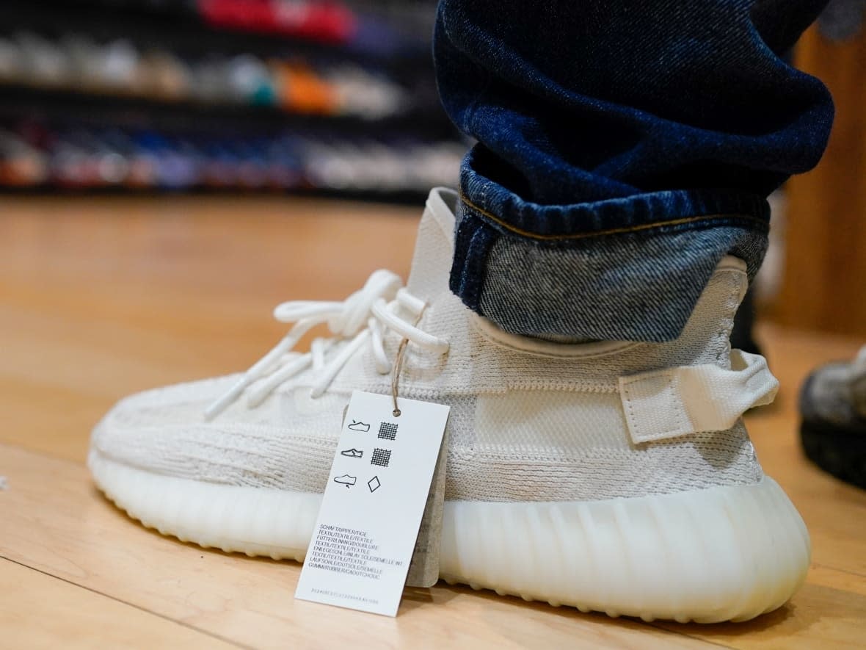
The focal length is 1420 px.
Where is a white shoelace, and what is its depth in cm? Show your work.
Location: (345, 338)
Edges: (205, 410), (419, 299)
Apparent size = √((419 − 205)² + (410 − 299)²) = 241 px
True size ≈ 11.2 cm
Depth = focal length × true size ÷ apparent size = 1420 × 11.2 ÷ 241 = 66.0 cm
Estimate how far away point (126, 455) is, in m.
0.66
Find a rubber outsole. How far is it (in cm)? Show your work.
Location: (530, 540)
Edges: (99, 482), (805, 566)
Apparent size = √((805 − 99)² + (566 − 482)²) = 711 px
True size ≈ 28.7 cm
Depth = focal length × true size ÷ apparent size = 1420 × 28.7 ÷ 711 = 57.3 cm
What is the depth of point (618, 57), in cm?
56.2
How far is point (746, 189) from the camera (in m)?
0.57
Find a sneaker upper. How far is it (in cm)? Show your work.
Location: (486, 398)
Edges: (97, 429), (721, 393)
Apparent size = √((721 − 97)² + (429 − 393)²) = 625 px
True size ≈ 26.3 cm
Depth = focal length × true size ÷ apparent size = 1420 × 26.3 ÷ 625 = 59.8 cm
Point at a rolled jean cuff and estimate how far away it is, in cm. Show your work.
Location: (598, 258)
Edges: (453, 268), (765, 250)
Apparent size = √((765 − 453)² + (268 − 250)²) = 313 px
True size ≈ 12.2 cm
Depth = focal length × true size ÷ apparent size = 1420 × 12.2 ÷ 313 = 55.3 cm
